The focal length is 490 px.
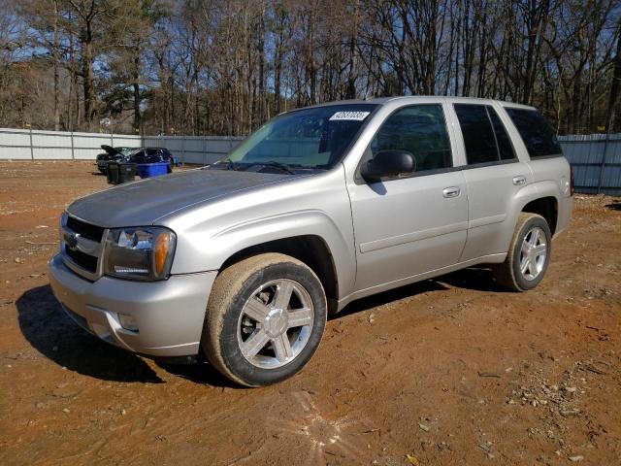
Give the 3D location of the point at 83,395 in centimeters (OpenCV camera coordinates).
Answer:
(-138, 99, 297)

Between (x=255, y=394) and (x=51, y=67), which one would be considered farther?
(x=51, y=67)

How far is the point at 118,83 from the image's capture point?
145 ft

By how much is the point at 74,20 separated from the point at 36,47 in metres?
3.52

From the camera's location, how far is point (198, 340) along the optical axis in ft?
9.05

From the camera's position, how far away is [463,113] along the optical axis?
14.2 feet

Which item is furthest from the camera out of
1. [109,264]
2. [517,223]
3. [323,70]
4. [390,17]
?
[323,70]

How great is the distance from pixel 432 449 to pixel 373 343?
50.8 inches

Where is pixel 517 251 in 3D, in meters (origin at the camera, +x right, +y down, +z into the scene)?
(1.98, 0.18, 4.68)

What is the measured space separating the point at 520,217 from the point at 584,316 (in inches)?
41.2

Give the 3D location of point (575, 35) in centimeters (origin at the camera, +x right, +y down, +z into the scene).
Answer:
(1285, -956, 2370)

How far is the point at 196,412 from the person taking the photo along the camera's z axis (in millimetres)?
2803

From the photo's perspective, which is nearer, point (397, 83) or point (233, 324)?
point (233, 324)

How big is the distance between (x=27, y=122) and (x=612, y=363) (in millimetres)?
48949

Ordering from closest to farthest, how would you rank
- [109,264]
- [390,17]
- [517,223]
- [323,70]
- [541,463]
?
[541,463] → [109,264] → [517,223] → [390,17] → [323,70]

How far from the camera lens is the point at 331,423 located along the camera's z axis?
2686 millimetres

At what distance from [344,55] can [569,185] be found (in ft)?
84.8

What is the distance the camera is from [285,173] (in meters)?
3.44

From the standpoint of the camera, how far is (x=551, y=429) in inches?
103

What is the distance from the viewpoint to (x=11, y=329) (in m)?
3.94

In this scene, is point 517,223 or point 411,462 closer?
point 411,462

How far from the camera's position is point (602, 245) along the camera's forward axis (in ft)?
24.2

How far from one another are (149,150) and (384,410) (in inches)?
917
